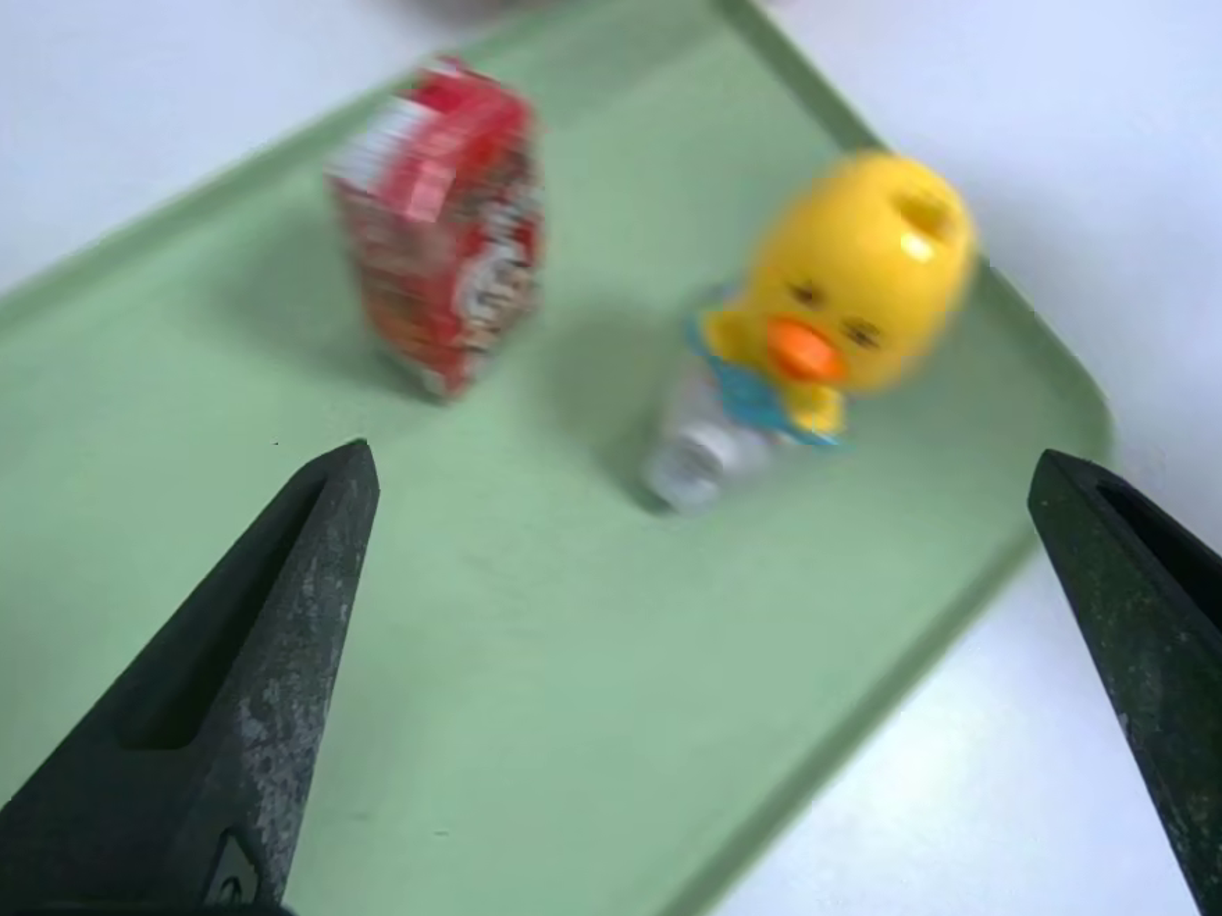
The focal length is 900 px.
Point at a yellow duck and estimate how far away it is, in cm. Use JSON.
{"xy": [829, 328], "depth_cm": 21.5}
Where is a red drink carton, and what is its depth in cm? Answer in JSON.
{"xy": [433, 175], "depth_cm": 20.9}
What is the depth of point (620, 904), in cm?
26.4
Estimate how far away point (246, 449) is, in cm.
27.4
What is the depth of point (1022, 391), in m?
0.35
